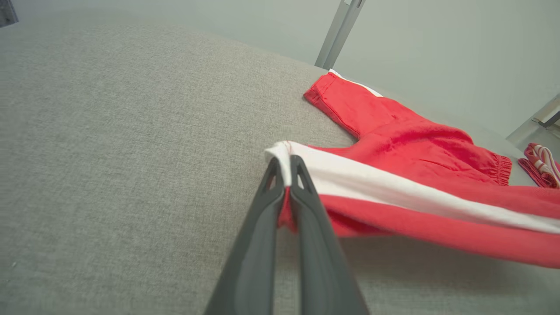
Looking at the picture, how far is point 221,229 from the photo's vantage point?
0.146 metres

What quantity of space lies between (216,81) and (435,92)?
2.975 feet

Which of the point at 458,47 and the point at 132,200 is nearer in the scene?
the point at 132,200

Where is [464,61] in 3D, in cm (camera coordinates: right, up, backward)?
(66.6, 32.4, -74.4)

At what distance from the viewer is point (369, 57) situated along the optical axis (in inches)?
29.01

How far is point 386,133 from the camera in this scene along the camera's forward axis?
261mm

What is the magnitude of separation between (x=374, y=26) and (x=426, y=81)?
0.313 metres

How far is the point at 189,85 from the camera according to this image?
236 millimetres

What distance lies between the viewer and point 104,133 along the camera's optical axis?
0.541ft

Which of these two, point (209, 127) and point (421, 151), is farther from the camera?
point (421, 151)

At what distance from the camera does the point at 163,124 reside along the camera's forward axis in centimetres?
18.7

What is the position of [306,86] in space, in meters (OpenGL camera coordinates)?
(0.041, 0.098, -0.325)

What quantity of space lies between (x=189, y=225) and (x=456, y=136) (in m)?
0.376

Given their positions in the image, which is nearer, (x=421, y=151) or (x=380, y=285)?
(x=380, y=285)

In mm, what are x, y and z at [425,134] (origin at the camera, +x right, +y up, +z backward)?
(202, 23, -293)

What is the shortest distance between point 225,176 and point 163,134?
0.066 metres

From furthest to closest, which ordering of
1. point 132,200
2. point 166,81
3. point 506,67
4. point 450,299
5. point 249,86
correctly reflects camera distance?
point 506,67 → point 249,86 → point 166,81 → point 450,299 → point 132,200

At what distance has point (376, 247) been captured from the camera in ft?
0.571

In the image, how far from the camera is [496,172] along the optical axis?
0.922ft

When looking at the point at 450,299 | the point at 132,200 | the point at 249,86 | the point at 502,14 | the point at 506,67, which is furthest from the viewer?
the point at 506,67

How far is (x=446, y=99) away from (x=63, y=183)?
111.3cm

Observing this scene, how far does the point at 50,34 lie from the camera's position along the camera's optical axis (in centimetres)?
24.0

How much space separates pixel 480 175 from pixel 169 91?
0.386 m
